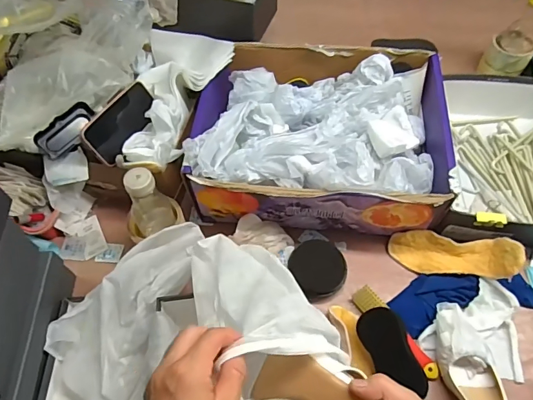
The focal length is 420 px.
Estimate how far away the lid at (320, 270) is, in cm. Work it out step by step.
Edge pixels: (303, 242), (335, 293)
True size ≈ 10.0 cm
Size in the image = √((335 - 303)² + (293 - 242)²) = 60 px
Depth = focal length · true size / size in the image = 420 · 10.0 / 60 = 70.0 cm
